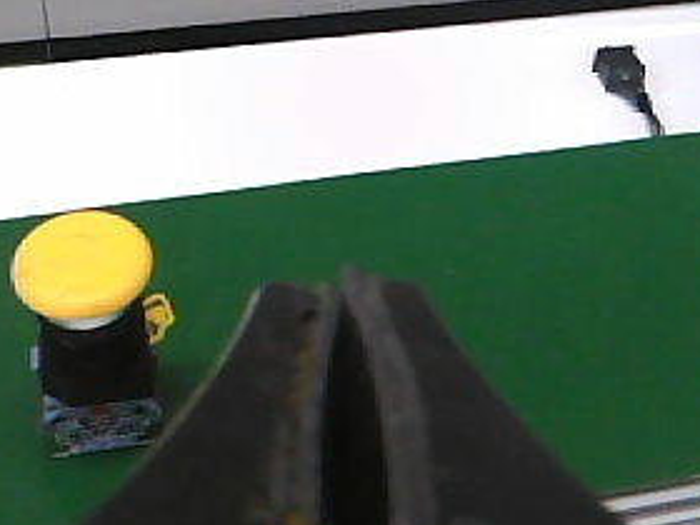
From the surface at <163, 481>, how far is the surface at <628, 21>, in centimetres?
63.1cm

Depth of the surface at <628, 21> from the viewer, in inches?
26.5in

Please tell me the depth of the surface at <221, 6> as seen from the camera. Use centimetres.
62.8cm

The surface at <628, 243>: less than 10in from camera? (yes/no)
no

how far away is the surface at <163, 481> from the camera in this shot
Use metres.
0.082m

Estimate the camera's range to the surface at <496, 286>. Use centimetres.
44.0cm

